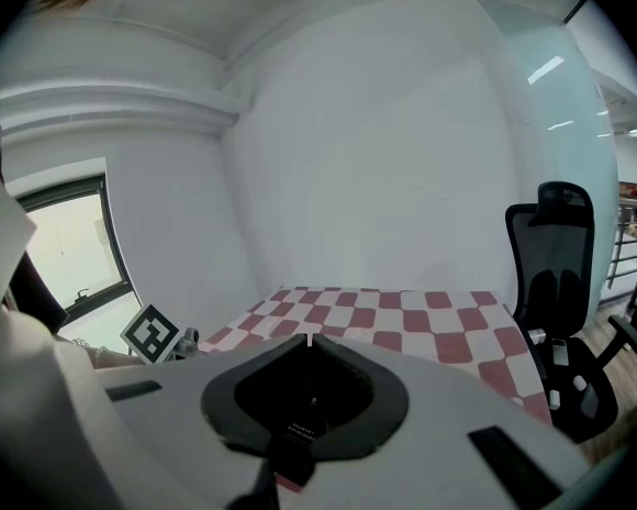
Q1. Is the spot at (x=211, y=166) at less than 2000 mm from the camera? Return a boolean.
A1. true

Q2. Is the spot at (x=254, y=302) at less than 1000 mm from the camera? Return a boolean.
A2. false

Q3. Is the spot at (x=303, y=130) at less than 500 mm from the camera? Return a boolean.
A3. false

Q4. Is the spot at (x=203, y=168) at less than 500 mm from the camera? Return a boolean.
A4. false

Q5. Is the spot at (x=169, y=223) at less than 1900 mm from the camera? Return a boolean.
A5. true

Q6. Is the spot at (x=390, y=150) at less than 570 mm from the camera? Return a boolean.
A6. false

